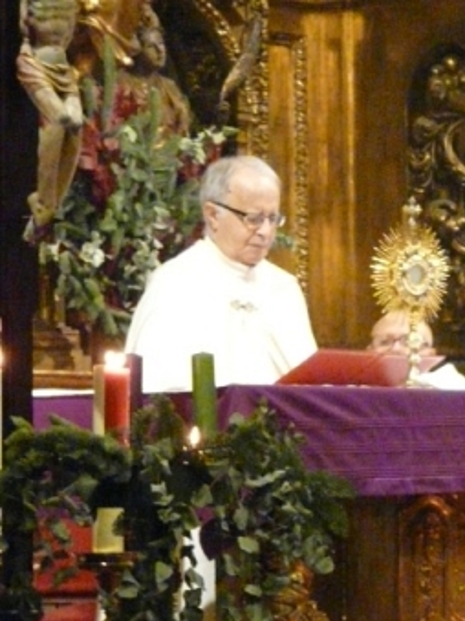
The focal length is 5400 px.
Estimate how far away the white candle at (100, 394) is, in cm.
1060.2
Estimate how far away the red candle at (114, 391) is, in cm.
1054.7
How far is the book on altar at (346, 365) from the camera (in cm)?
1200.8
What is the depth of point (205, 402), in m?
10.43
